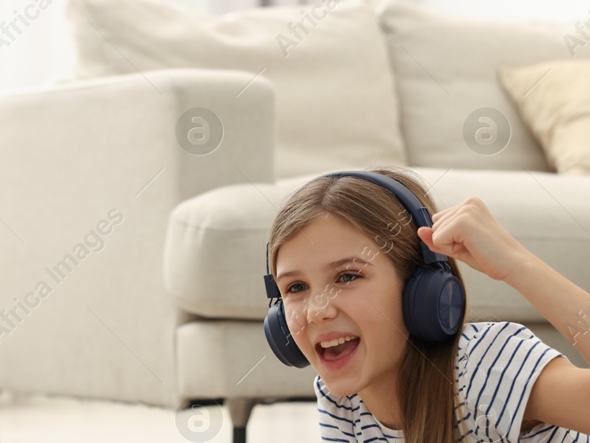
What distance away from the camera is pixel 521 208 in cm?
157

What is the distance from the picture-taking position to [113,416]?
3.10 meters

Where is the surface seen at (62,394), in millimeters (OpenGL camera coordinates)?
(-379, -283, -1834)

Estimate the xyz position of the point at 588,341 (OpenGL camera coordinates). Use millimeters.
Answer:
(209, -86, -786)

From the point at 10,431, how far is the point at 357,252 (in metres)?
2.06

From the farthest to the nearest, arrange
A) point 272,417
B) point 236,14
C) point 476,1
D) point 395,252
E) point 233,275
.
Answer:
point 476,1, point 272,417, point 236,14, point 233,275, point 395,252

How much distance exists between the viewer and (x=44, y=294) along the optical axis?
6.10 ft

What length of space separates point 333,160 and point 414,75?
1.10 ft

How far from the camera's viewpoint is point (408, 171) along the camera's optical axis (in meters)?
1.04

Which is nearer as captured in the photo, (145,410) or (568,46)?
(568,46)

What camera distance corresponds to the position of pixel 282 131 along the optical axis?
2.09m

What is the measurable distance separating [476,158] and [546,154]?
0.16 metres

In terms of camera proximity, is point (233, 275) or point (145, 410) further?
point (145, 410)

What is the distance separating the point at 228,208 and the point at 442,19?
3.51ft

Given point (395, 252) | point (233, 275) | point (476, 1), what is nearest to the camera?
point (395, 252)

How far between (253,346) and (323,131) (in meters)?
0.69

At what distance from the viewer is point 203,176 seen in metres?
1.65

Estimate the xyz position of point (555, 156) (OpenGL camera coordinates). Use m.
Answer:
(0.52, 0.13, -2.21)

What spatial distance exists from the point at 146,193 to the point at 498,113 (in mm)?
903

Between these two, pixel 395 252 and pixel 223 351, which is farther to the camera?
pixel 223 351

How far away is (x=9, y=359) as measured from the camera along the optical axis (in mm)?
1923

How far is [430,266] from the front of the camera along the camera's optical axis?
2.84 feet

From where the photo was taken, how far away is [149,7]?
2.04m
